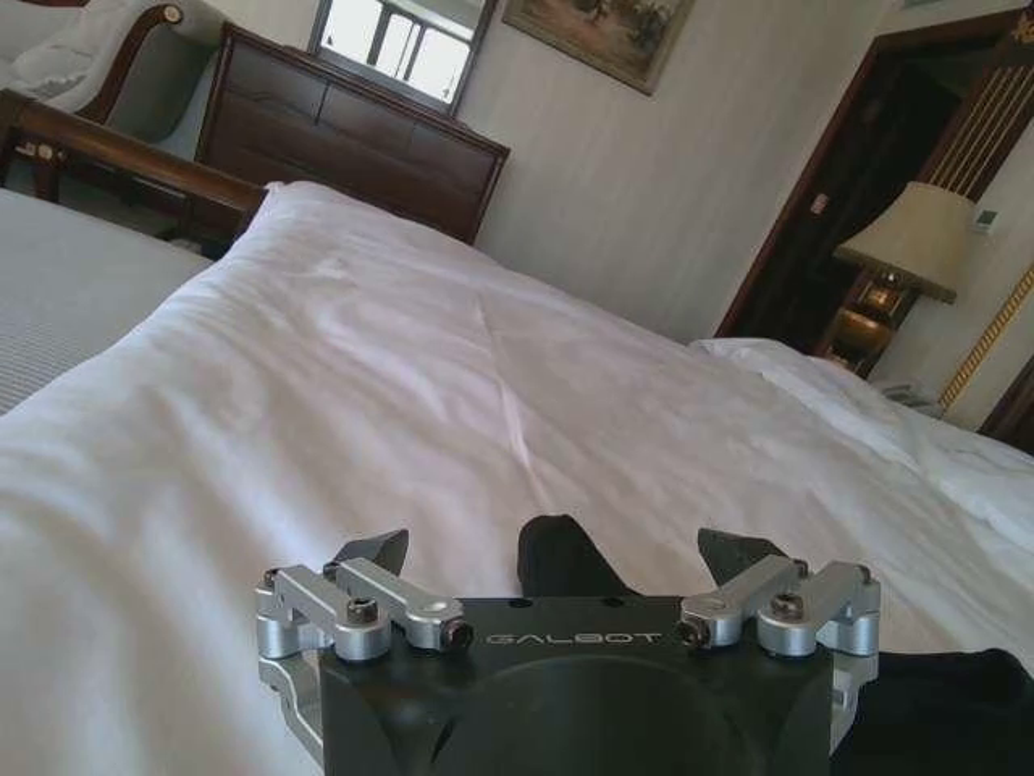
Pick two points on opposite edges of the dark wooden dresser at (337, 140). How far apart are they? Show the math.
True span: about 112.4 cm
Opposite edges: (212, 92), (488, 198)
Span in pixels = sqrt((488 - 212)^2 + (198 - 92)^2) = 296 px
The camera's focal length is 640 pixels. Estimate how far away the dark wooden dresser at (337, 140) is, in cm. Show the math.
Depth = focal length * true span / span in pixels = 640 * 112.4 / 296 = 243.0 cm
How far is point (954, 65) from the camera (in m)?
2.869
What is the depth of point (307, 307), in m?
0.629
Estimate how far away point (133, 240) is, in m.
1.093
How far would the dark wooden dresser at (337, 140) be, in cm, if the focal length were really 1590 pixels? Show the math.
Depth = focal length * true span / span in pixels = 1590 * 112.4 / 296 = 603.8 cm
